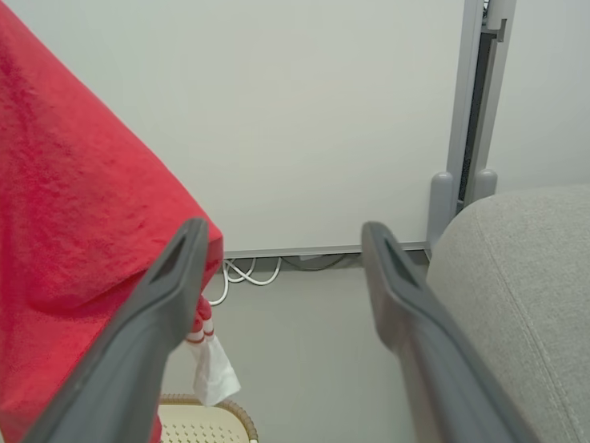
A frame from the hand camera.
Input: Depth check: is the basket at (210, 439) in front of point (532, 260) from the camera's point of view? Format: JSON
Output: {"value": false}
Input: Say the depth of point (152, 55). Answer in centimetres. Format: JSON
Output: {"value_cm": 63.7}
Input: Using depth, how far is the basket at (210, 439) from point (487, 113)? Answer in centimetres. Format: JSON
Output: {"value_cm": 66.5}
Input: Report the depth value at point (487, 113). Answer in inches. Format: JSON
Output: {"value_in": 26.3}
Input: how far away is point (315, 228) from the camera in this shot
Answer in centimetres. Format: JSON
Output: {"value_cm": 81.6}
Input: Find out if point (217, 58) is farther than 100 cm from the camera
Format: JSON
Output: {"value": false}
